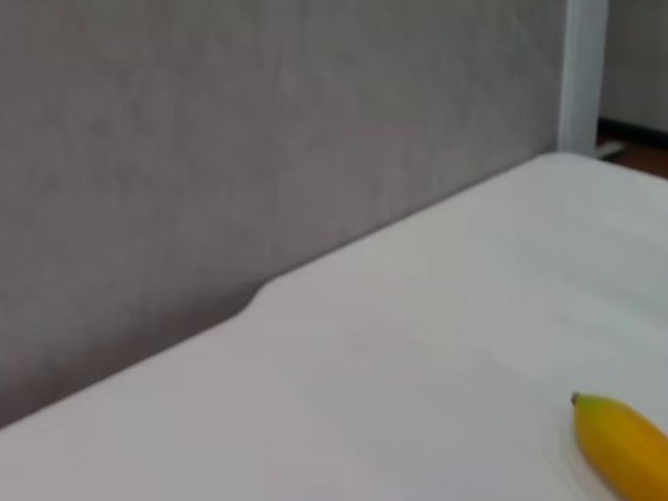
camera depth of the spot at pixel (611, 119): 243.0 centimeters
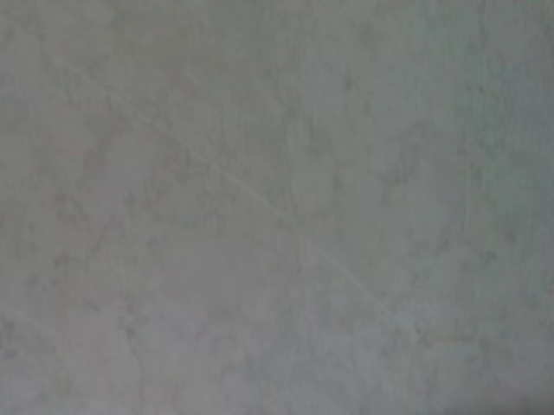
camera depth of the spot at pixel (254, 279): 47.2 centimeters
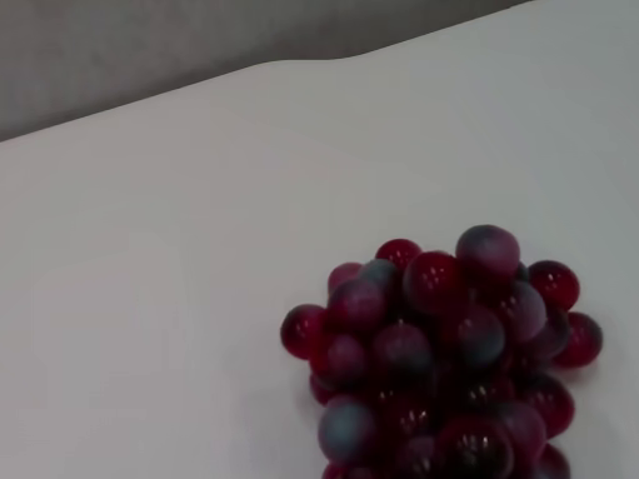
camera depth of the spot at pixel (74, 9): 41.6 centimeters
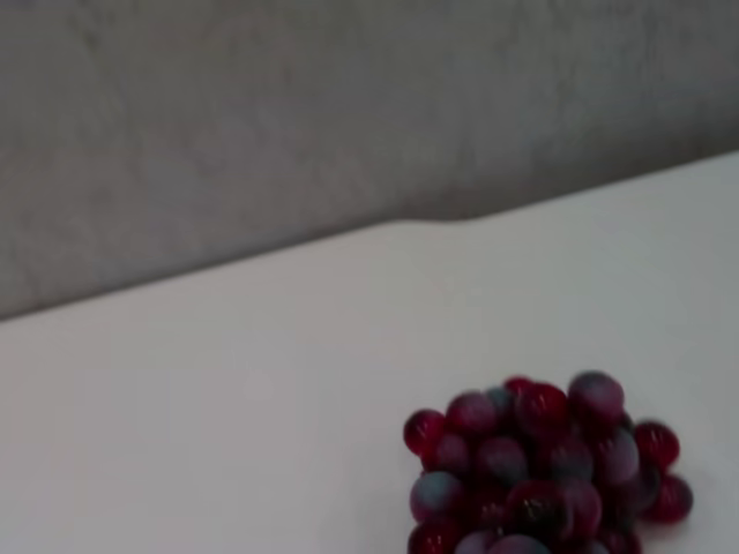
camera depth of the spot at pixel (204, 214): 46.2 centimeters
